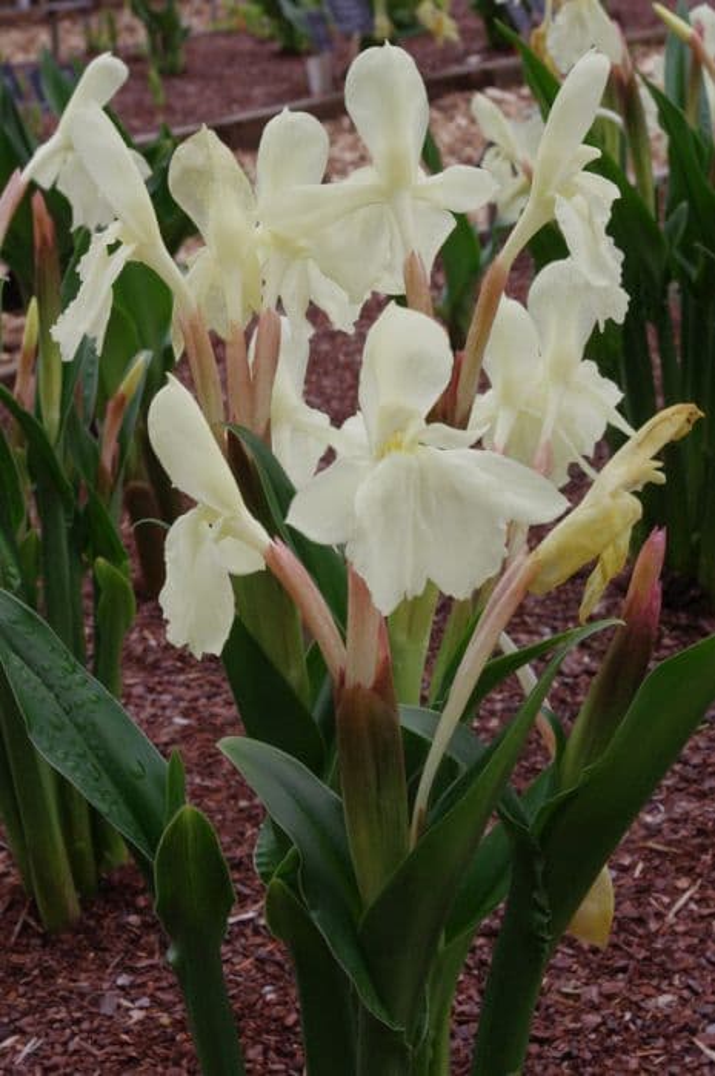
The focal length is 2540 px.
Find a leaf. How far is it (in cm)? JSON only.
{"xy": [443, 866], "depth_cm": 73.5}
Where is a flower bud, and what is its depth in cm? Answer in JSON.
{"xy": [620, 663], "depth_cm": 76.9}
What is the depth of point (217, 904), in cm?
79.1
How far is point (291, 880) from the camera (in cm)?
77.8
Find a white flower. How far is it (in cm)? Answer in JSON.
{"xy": [417, 478], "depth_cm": 66.6}
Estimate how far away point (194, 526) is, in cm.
70.8
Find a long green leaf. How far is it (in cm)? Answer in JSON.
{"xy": [314, 850], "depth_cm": 76.5}
